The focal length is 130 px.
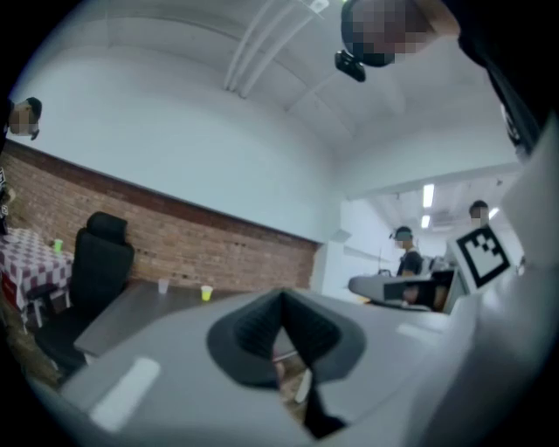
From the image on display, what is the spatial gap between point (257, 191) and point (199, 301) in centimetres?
96.1

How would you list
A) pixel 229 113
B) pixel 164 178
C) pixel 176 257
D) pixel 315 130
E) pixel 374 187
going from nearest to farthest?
pixel 164 178 < pixel 176 257 < pixel 229 113 < pixel 374 187 < pixel 315 130

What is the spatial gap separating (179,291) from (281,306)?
3.400ft

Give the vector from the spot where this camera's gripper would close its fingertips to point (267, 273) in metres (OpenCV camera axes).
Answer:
(-0.133, 0.446, 1.170)

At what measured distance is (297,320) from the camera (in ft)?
0.271

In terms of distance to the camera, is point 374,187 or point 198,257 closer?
point 198,257

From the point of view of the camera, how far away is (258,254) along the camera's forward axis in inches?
48.73

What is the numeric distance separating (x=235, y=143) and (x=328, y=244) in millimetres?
1520

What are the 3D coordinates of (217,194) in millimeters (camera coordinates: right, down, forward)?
(-476, -232, 943)

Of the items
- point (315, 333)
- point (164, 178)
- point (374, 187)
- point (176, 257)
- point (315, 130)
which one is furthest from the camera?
point (315, 130)

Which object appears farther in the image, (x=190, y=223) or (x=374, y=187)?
(x=374, y=187)

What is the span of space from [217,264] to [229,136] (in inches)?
44.22

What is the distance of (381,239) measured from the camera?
10.717 ft

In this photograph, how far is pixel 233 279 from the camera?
3.529 feet

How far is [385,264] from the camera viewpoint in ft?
11.992

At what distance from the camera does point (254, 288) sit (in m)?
1.180

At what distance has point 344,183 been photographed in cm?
173.1

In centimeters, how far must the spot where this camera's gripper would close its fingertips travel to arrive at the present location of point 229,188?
104.0

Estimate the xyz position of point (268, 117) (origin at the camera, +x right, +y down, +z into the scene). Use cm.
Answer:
(-13.3, -125.0, 128.3)

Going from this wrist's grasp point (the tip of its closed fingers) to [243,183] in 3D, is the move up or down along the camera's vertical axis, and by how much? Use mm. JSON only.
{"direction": "up", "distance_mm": 400}

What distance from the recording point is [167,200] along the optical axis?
0.820 meters

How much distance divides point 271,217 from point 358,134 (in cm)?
201.1

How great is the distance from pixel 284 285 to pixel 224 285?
0.646 meters

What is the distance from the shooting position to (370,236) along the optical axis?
2695mm

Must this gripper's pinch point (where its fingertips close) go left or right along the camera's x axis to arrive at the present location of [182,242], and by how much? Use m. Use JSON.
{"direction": "left", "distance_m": 0.759}

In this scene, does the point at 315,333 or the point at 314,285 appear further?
the point at 314,285

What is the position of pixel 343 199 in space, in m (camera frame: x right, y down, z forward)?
(0.850, -0.334, 1.644)
